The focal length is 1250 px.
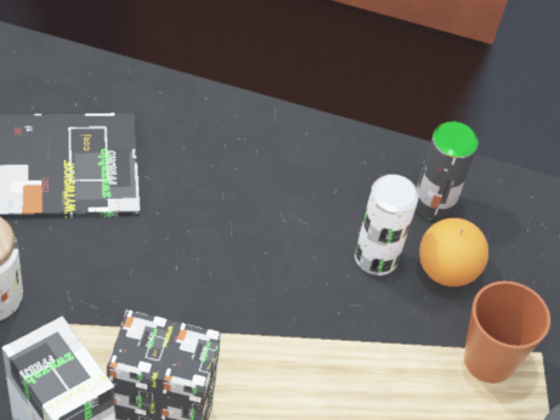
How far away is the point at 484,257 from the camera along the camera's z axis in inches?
57.26

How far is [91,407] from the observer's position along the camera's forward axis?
1.181 metres

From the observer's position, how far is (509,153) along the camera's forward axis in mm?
2506

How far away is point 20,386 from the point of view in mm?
1206

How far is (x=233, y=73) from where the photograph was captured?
255.7cm

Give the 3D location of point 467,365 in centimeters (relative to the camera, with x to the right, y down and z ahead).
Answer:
(21.5, 17.9, 142.3)

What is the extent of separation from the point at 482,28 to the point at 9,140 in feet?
4.532

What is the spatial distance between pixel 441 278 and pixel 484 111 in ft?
3.840

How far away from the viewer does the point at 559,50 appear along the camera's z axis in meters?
2.701

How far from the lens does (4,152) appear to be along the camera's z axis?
1533 mm

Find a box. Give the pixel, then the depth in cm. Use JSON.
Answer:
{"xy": [61, 404], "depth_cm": 116.2}

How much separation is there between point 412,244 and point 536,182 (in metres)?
0.203

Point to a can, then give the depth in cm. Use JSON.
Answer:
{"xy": [385, 223], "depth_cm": 140.8}

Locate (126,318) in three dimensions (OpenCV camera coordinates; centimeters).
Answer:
(-15.1, 10.8, 124.0)

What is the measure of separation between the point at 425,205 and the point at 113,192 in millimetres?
380

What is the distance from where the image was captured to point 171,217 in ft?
4.961
